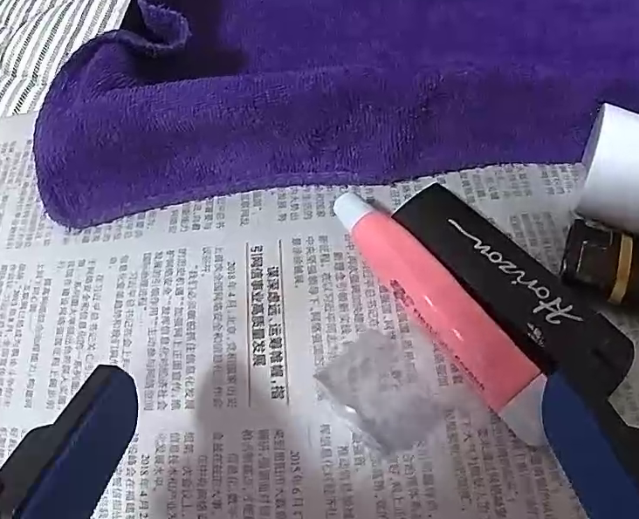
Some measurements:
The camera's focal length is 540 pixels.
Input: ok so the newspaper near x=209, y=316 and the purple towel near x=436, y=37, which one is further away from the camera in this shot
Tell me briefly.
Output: The purple towel, by depth.
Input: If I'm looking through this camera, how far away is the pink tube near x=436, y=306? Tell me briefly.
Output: It's about 0.131 m away.
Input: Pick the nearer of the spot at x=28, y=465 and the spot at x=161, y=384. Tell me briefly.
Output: The spot at x=28, y=465 is closest.
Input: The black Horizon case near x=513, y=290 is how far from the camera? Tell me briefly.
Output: It's roughly 0.136 m from the lens.
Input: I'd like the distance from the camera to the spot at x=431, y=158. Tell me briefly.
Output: About 0.163 m from the camera.
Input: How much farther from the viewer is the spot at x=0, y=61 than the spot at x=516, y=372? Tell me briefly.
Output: Estimated 0.124 m.
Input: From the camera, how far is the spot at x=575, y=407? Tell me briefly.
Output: The depth is 0.093 m.
